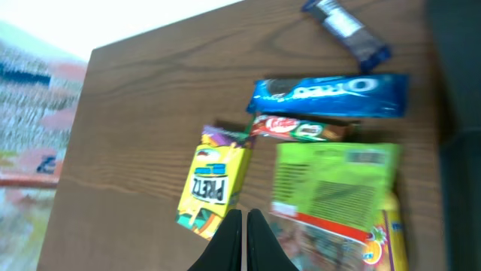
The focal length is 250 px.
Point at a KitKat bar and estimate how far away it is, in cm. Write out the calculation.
Pixel: (289, 129)
Opposite edges: (252, 124), (346, 135)
Size in pixels = √((346 - 252)² + (135 - 124)²) = 95 px
Actual size ≈ 12.0 cm
Depth = focal length × actual size / size in pixels = 250 × 12.0 / 95 = 31.6 cm
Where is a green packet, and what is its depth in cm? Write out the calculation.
Pixel: (334, 177)
Opposite edges: (274, 182), (385, 194)
Size in pixels = √((385 - 274)² + (194 - 182)²) = 112 px
Actual size ≈ 12.1 cm
Depth = focal length × actual size / size in pixels = 250 × 12.1 / 112 = 27.0 cm
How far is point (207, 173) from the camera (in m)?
0.347
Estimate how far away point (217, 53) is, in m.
0.427
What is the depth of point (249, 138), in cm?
33.9
